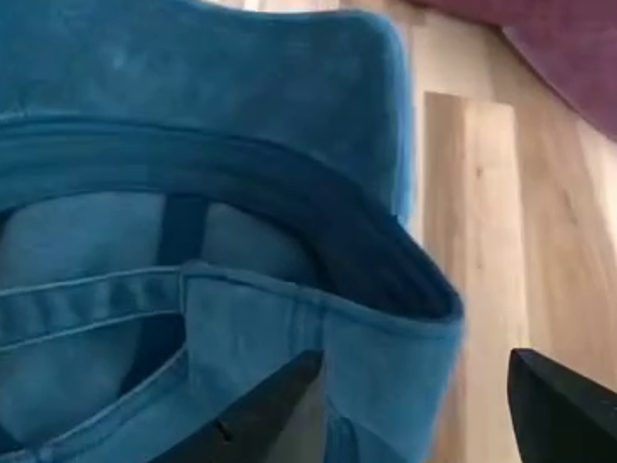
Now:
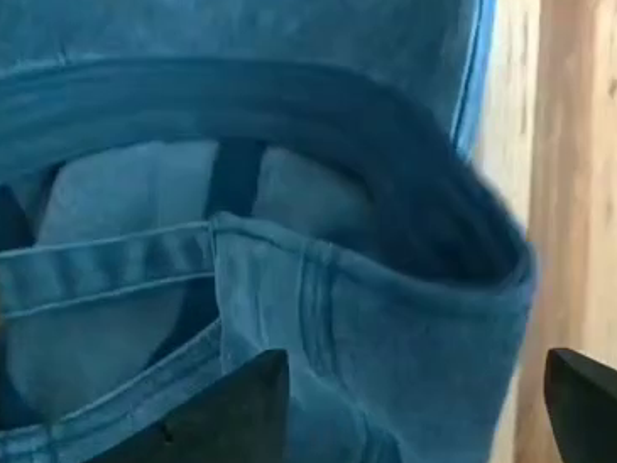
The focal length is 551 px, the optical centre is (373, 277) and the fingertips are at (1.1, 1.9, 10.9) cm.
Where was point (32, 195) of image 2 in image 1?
out of view
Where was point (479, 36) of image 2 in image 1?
[404, 138]
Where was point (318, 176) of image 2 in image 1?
[260, 230]
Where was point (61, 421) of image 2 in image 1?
[48, 445]
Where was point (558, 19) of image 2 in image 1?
[438, 116]
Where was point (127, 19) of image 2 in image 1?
[81, 81]
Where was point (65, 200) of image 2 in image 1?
[24, 243]
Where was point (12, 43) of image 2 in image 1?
out of view
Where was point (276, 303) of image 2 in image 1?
[260, 335]
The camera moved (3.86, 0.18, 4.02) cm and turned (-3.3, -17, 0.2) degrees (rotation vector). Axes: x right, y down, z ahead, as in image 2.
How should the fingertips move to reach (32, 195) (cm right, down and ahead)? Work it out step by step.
In image 1: out of view, so can't triangulate
Estimated depth: about 18.2 cm
Right of the camera = (x - centre x) * depth / focal length = (32 - 373) * 18.2 / 551 = -11.3 cm
Down from the camera = (y - centre y) * depth / focal length = (195 - 277) * 18.2 / 551 = -2.7 cm
From the fingertips = (right, down, depth) - fingertips = (-11.3, -2.7, 18.2) - (1.1, 1.9, 10.9) = (-12.4, -4.6, 7.3) cm
Between the fingers? no
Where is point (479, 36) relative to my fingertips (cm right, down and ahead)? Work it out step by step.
In image 1: (404, 138)
Lens distortion: small
Without the rotation = (404, 138) rotated by (3.3, 17, -0.2) degrees = (577, 93)
Shift in x = 577 - 479 = 98 px
Pixels from centre = 577 - 373 = 204 px
Depth = (focal length * move right - pixels from centre * move ahead) / shift = (551 * 3.86 - 204 * 4.02) / 98 = (2126.86 - 820.08) / 98 = 1306.78 / 98 = 13.3 cm
Right of the camera = (x - centre x) * depth / focal length = (479 - 373) * 13.3 / 551 = 2.6 cm
Down from the camera = (y - centre y) * depth / focal length = (36 - 277) * 13.3 / 551 = -5.8 cm
From the fingertips = (right, down, depth) - fingertips = (2.6, -5.8, 13.3) - (1.1, 1.9, 10.9) = (1.5, -7.7, 2.4) cm
Between the fingers? no
